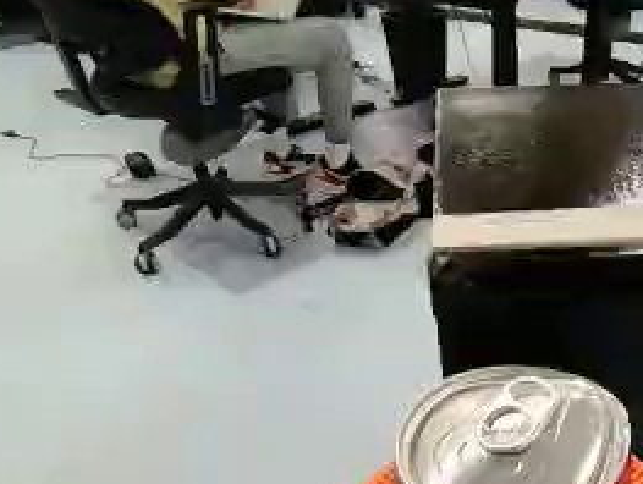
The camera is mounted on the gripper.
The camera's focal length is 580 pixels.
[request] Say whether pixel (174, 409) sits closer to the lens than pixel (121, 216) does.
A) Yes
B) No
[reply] A) Yes
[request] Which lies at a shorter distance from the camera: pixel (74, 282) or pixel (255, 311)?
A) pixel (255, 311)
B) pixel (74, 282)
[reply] A) pixel (255, 311)
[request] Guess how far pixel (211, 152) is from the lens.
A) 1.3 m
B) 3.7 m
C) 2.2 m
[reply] C) 2.2 m
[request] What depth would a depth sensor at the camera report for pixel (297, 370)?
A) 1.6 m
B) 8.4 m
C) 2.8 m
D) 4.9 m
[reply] A) 1.6 m
